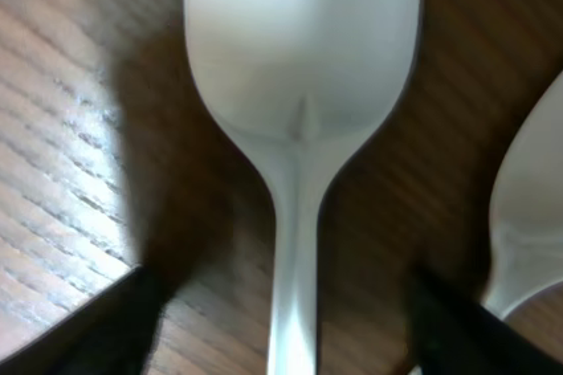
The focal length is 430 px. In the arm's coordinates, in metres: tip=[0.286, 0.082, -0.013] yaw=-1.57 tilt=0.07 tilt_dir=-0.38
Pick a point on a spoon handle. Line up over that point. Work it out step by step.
Spoon handle: pixel (300, 317)
Where the gripper would land: (274, 289)
Offset right in the image: about 0.005 m
Offset up in the image: about -0.003 m
Image right, in the arm's axes = (cos(yaw), sin(yaw)) = (cos(-1.57), sin(-1.57)) = (0.001, -1.000)
Image up, in the arm's axes = (-sin(yaw), cos(yaw)) = (1.000, 0.001)
Move = offset right * image right + offset up * image up = 0.005 * (0.001, -1.000) + (-0.003) * (1.000, 0.001) = (-0.003, -0.005) m
Goal = tip + move = (0.286, 0.082) + (-0.003, -0.005) = (0.283, 0.077) m
Length of the move = sqrt((-0.003)^2 + (-0.005)^2) = 0.006 m
Lined up before moving (within 0.02 m)? 0.006 < 0.02, so yes
